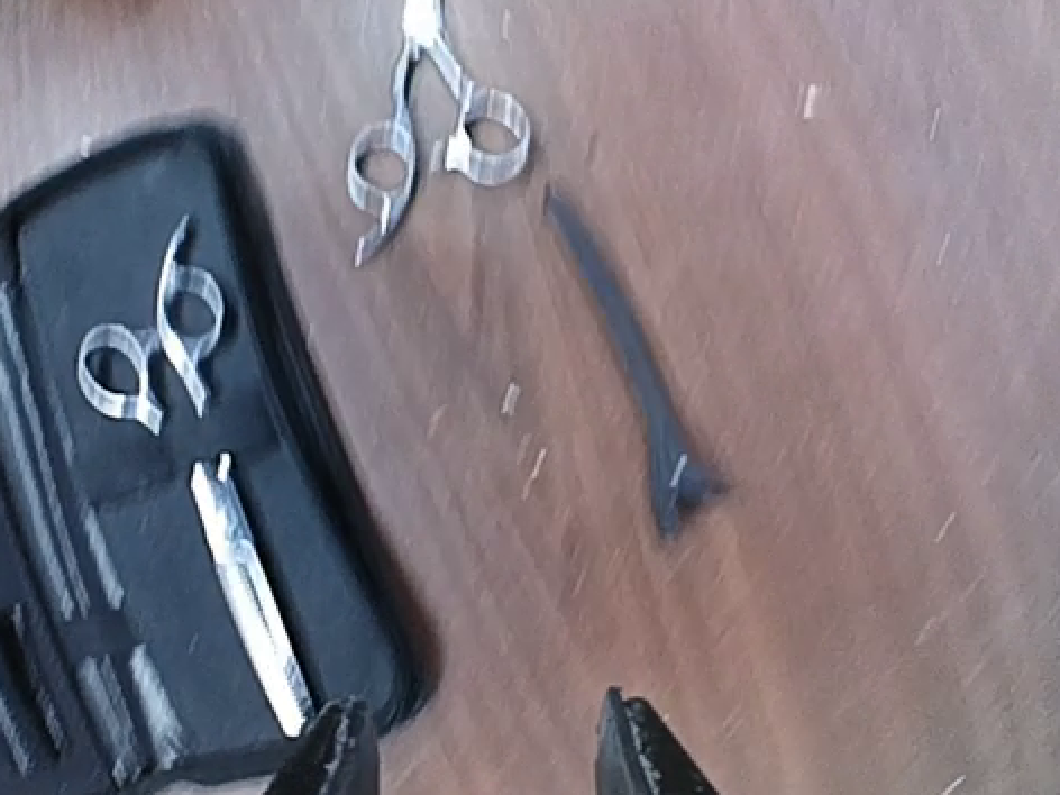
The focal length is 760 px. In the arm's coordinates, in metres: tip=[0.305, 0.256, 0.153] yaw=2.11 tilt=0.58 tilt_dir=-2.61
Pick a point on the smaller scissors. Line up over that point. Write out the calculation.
Smaller scissors: pixel (180, 281)
Going straight down, the gripper lands at: (483, 576)
Offset right in the image: about -0.098 m
Offset up in the image: about 0.096 m
Image right, in the arm's axes = (cos(yaw), sin(yaw)) = (cos(2.11), sin(2.11)) = (-0.513, 0.858)
Image up, in the arm's axes = (-sin(yaw), cos(yaw)) = (-0.858, -0.513)
Move = offset right * image right + offset up * image up = -0.098 * (-0.513, 0.858) + 0.096 * (-0.858, -0.513) = (-0.032, -0.133) m
Goal = tip + move = (0.305, 0.256) + (-0.032, -0.133) = (0.273, 0.123) m
Distance to move = sqrt((-0.032)^2 + (-0.133)^2) = 0.137 m
Lined up before the move (within 0.02 m)? 0.137 >= 0.02, so no
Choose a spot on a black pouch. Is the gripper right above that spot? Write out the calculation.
Black pouch: pixel (21, 656)
Going straight down, the gripper lands at: (483, 576)
Offset right in the image: about -0.156 m
Offset up in the image: about -0.033 m
Image right, in the arm's axes = (cos(yaw), sin(yaw)) = (cos(2.11), sin(2.11)) = (-0.513, 0.858)
Image up, in the arm's axes = (-sin(yaw), cos(yaw)) = (-0.858, -0.513)
Move = offset right * image right + offset up * image up = -0.156 * (-0.513, 0.858) + (-0.033) * (-0.858, -0.513) = (0.108, -0.117) m
Goal = tip + move = (0.305, 0.256) + (0.108, -0.117) = (0.413, 0.139) m
Distance to move = sqrt(0.108^2 + (-0.117)^2) = 0.159 m
Lined up (within 0.02 m)? 0.159 >= 0.02, so no
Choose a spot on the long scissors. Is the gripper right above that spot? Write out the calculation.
Long scissors: pixel (425, 39)
Going straight down, the gripper lands at: (483, 576)
Offset right in the image: about -0.017 m
Offset up in the image: about 0.182 m
Image right, in the arm's axes = (cos(yaw), sin(yaw)) = (cos(2.11), sin(2.11)) = (-0.513, 0.858)
Image up, in the arm's axes = (-sin(yaw), cos(yaw)) = (-0.858, -0.513)
Move = offset right * image right + offset up * image up = -0.017 * (-0.513, 0.858) + 0.182 * (-0.858, -0.513) = (-0.147, -0.108) m
Goal = tip + move = (0.305, 0.256) + (-0.147, -0.108) = (0.158, 0.148) m
Distance to move = sqrt((-0.147)^2 + (-0.108)^2) = 0.182 m
Lined up (within 0.02 m)? 0.182 >= 0.02, so no
